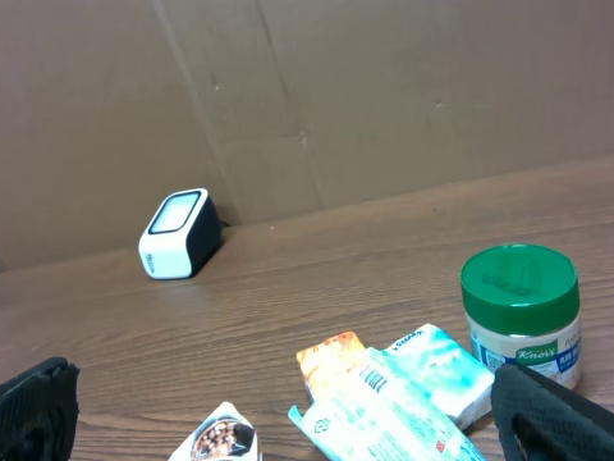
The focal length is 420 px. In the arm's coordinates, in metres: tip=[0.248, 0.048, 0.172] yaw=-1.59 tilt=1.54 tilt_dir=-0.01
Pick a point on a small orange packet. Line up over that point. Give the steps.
Small orange packet: at (334, 361)
Going straight down, the gripper lands: below the image
Offset right in the image: about -0.017 m
Offset up in the image: about 0.157 m
Image right, in the arm's axes = (cos(yaw), sin(yaw)) = (cos(-1.59), sin(-1.59)) = (-0.019, -1.000)
Image up, in the arm's axes = (-sin(yaw), cos(yaw)) = (1.000, -0.019)
Move = offset right * image right + offset up * image up = -0.017 * (-0.019, -1.000) + 0.157 * (1.000, -0.019) = (0.157, 0.014) m
Target = tip + move = (0.248, 0.048) + (0.157, 0.014) = (0.405, 0.062) m
Length of the move = sqrt(0.157^2 + 0.014^2) = 0.158 m
Lined up already (within 0.02 m)? 0.158 >= 0.02, so no
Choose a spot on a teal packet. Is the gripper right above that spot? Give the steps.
Teal packet: at (402, 397)
Going straight down, the gripper lands: below the image
Offset right in the image: about 0.023 m
Offset up in the image: about 0.113 m
Image right, in the arm's axes = (cos(yaw), sin(yaw)) = (cos(-1.59), sin(-1.59)) = (-0.019, -1.000)
Image up, in the arm's axes = (-sin(yaw), cos(yaw)) = (1.000, -0.019)
Move = offset right * image right + offset up * image up = 0.023 * (-0.019, -1.000) + 0.113 * (1.000, -0.019) = (0.113, -0.025) m
Target = tip + move = (0.248, 0.048) + (0.113, -0.025) = (0.361, 0.023) m
Length of the move = sqrt(0.113^2 + (-0.025)^2) = 0.116 m
Lined up (within 0.02 m)? 0.116 >= 0.02, so no
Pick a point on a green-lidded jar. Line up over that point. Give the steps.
Green-lidded jar: at (518, 311)
Going straight down, the gripper lands: below the image
Offset right in the image: about 0.100 m
Offset up in the image: about 0.121 m
Image right, in the arm's axes = (cos(yaw), sin(yaw)) = (cos(-1.59), sin(-1.59)) = (-0.019, -1.000)
Image up, in the arm's axes = (-sin(yaw), cos(yaw)) = (1.000, -0.019)
Move = offset right * image right + offset up * image up = 0.100 * (-0.019, -1.000) + 0.121 * (1.000, -0.019) = (0.119, -0.102) m
Target = tip + move = (0.248, 0.048) + (0.119, -0.102) = (0.367, -0.054) m
Length of the move = sqrt(0.119^2 + (-0.102)^2) = 0.157 m
Lined up already (within 0.02 m)? 0.157 >= 0.02, so no
